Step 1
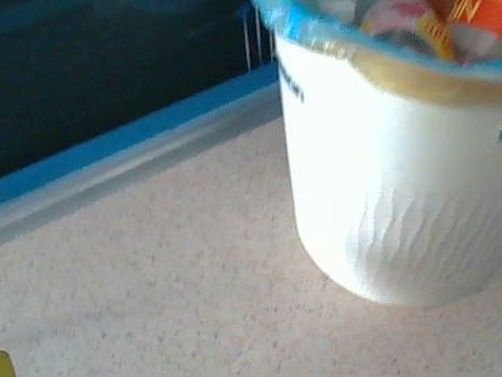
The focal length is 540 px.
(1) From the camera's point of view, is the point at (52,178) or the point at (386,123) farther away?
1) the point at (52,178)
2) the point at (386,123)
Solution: 1)
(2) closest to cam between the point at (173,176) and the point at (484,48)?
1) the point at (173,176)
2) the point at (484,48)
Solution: 2)
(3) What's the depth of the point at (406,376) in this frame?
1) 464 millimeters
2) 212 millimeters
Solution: 1)
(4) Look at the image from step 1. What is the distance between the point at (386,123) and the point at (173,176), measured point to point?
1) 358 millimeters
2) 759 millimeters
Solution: 1)
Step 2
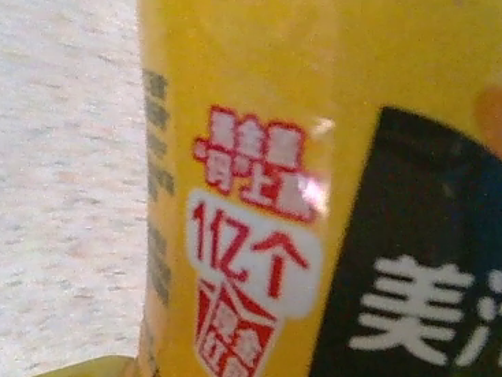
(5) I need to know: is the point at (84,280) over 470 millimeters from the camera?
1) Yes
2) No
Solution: 2)
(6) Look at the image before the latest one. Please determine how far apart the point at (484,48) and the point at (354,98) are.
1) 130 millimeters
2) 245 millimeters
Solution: 1)
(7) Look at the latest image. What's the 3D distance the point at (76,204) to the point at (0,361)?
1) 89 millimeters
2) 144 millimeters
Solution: 1)
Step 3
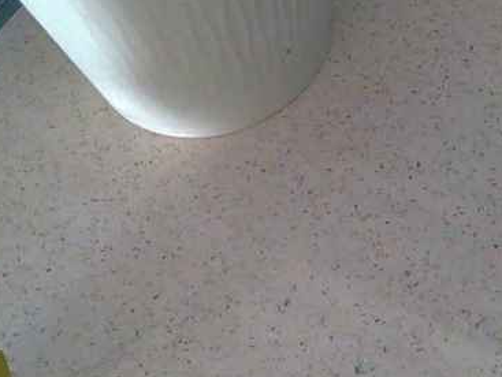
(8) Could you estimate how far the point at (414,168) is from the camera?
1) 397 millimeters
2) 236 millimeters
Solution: 1)
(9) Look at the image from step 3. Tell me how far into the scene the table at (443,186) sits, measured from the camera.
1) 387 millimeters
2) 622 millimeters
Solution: 1)
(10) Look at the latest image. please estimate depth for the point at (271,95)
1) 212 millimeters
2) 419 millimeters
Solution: 2)
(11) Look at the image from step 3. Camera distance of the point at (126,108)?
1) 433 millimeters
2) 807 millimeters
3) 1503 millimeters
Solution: 1)
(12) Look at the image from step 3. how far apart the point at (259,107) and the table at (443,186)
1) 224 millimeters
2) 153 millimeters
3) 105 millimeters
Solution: 2)
